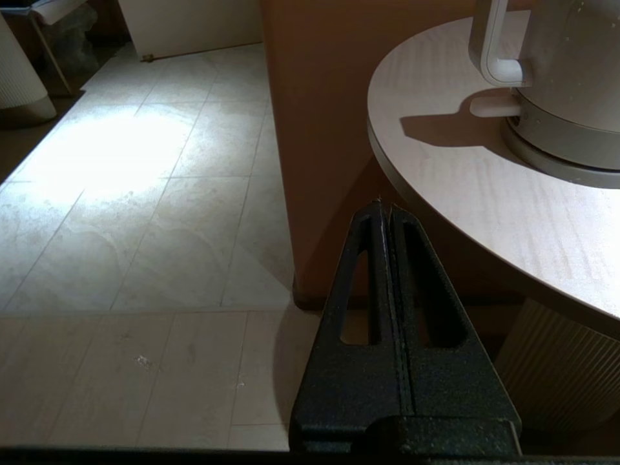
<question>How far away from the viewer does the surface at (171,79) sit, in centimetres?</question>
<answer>218.3</answer>
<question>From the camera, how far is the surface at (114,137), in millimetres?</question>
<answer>1826</answer>
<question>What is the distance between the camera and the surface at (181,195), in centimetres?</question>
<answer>151.8</answer>
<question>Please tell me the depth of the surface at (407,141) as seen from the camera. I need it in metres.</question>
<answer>0.366</answer>
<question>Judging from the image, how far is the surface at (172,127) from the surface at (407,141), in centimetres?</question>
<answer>167.2</answer>
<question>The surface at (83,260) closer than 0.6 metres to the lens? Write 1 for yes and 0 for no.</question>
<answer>0</answer>
